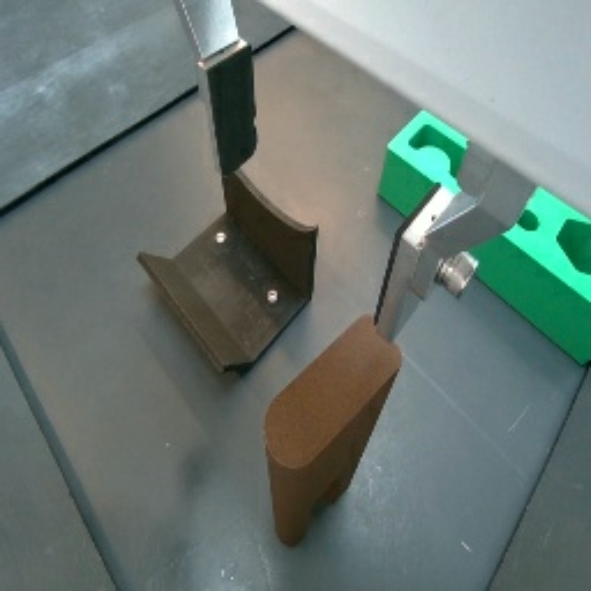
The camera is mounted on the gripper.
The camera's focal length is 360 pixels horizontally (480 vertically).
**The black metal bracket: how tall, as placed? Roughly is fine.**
I'd say 62 millimeters.

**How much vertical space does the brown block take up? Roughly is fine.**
I'd say 150 millimeters.

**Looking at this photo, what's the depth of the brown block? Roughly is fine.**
Close to 137 millimeters.

